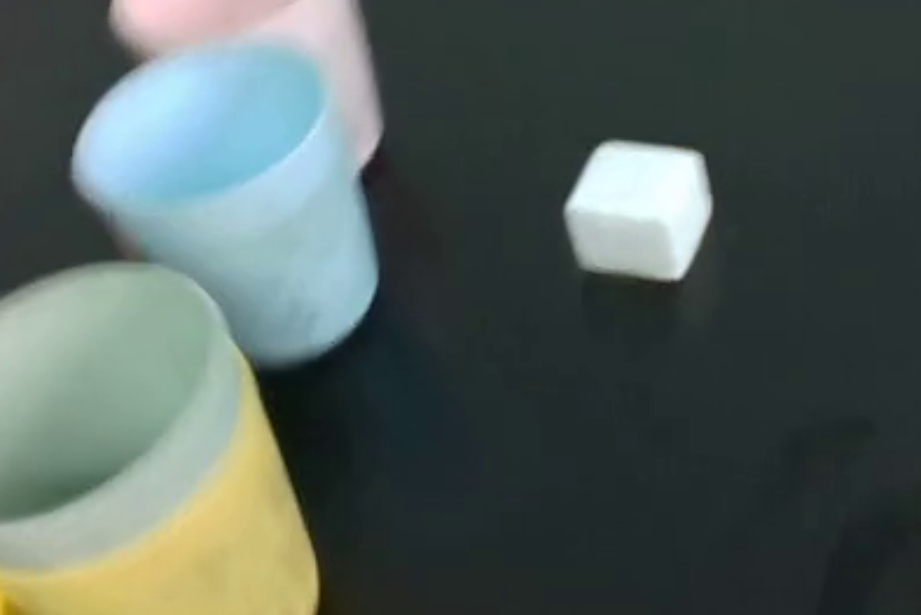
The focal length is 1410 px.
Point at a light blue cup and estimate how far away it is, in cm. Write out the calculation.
Position in the image: (216, 160)
Endpoints: (137, 70), (370, 303)
Apparent size = √((370 − 137)² + (303 − 70)²) = 330 px
True size ≈ 10.3 cm
Depth = focal length × true size ÷ apparent size = 1410 × 10.3 ÷ 330 = 44.0 cm
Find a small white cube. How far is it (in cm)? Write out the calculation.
Position in the image: (641, 195)
Endpoints: (566, 201), (708, 219)
Apparent size = √((708 − 566)² + (219 − 201)²) = 143 px
True size ≈ 4.7 cm
Depth = focal length × true size ÷ apparent size = 1410 × 4.7 ÷ 143 = 46.3 cm
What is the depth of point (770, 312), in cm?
43.0
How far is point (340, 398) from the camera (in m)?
0.436
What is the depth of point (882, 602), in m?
0.358
